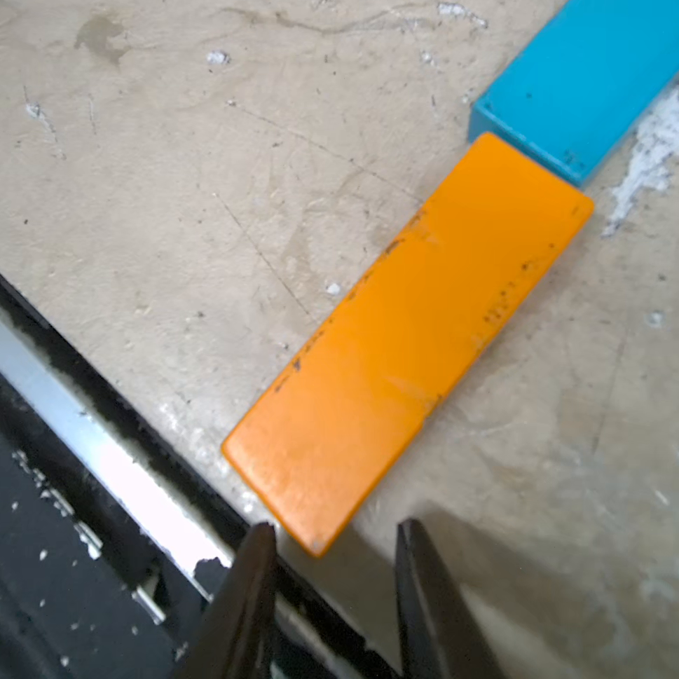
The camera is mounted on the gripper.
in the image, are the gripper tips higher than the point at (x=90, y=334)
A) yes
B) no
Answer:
B) no
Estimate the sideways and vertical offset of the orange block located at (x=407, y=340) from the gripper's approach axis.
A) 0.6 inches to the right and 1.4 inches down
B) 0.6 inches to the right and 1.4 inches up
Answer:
B) 0.6 inches to the right and 1.4 inches up
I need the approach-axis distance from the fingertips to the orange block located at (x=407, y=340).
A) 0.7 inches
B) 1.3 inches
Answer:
A) 0.7 inches
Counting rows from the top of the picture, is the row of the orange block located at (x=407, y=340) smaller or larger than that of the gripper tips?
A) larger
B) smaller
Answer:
B) smaller
